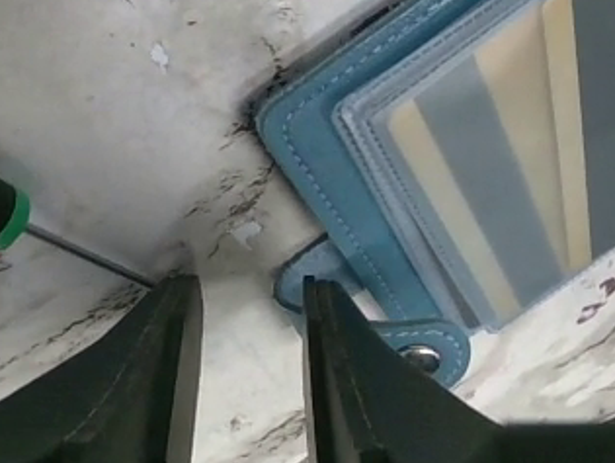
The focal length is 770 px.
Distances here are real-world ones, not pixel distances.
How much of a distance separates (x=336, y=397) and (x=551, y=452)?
59 millimetres

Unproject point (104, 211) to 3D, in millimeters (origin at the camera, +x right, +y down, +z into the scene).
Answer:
(-36, -3, 134)

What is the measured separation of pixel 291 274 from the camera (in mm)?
164

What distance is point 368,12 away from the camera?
13.1cm

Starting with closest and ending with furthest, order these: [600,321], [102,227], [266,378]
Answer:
[102,227]
[266,378]
[600,321]

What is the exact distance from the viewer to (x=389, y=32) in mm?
129

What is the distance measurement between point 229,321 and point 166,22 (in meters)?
0.074

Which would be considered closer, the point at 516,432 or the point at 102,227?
the point at 516,432

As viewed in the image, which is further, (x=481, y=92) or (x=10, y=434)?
(x=481, y=92)

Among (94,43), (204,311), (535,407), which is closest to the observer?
(94,43)

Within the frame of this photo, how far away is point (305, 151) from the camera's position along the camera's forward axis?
0.449ft

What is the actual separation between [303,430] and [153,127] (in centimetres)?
11.3

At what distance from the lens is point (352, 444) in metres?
0.074

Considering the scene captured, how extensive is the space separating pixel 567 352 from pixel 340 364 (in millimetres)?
172

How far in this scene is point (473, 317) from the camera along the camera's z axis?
7.47 inches

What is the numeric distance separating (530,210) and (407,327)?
40 mm

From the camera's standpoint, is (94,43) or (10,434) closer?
(10,434)

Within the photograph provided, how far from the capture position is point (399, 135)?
5.47 inches

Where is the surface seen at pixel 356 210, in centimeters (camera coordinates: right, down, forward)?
(0.9, -0.4, 15.1)

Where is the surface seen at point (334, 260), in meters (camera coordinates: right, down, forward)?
(0.006, 0.006, 0.165)

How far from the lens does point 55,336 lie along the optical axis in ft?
0.488

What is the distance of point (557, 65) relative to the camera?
14.2 cm

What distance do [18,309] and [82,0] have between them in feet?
0.201
